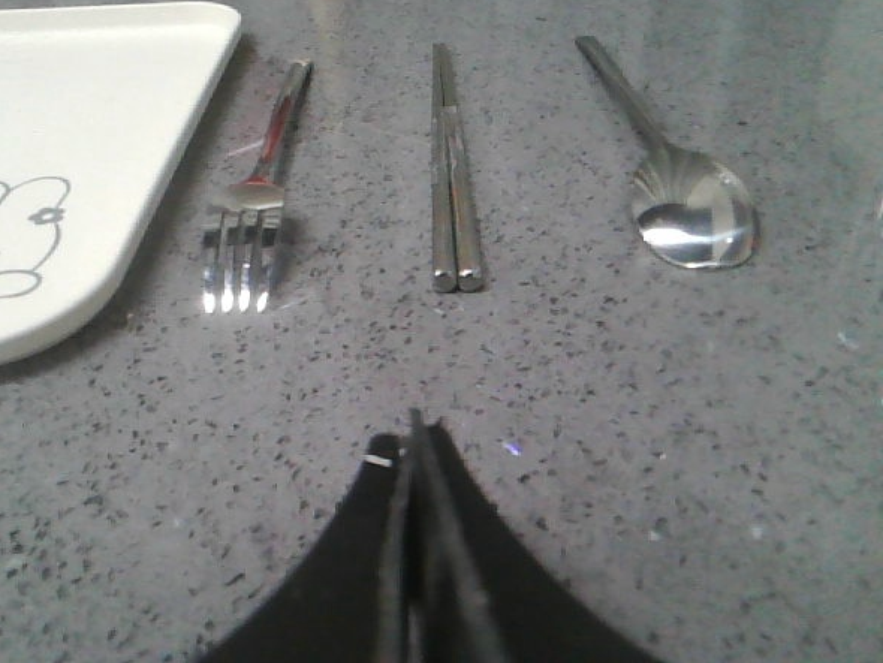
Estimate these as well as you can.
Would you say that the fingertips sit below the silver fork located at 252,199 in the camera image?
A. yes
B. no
A.
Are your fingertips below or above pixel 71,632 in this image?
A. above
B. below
A.
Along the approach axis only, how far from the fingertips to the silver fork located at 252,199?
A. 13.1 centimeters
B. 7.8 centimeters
A.
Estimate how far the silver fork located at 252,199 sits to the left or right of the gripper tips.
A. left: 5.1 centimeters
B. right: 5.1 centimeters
A.
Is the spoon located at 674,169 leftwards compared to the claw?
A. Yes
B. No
B.
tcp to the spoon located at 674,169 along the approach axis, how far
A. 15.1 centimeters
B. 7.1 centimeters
A.
